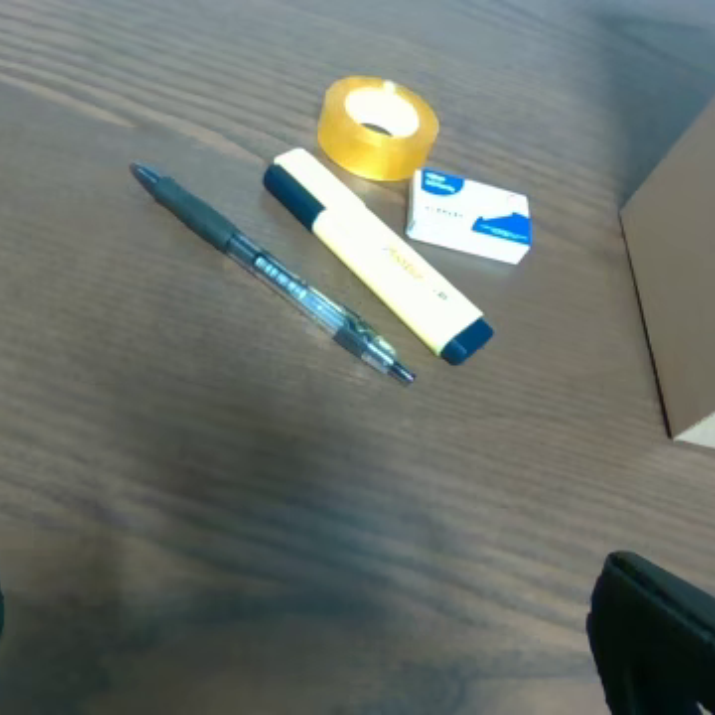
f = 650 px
Which way, right or left, must a person slide the black pen seen at (213, 227) in this image to put it in line with the gripper?
right
Which way must the black pen seen at (213, 227) move to reach the yellow highlighter seen at (390, 267), left or right?
right
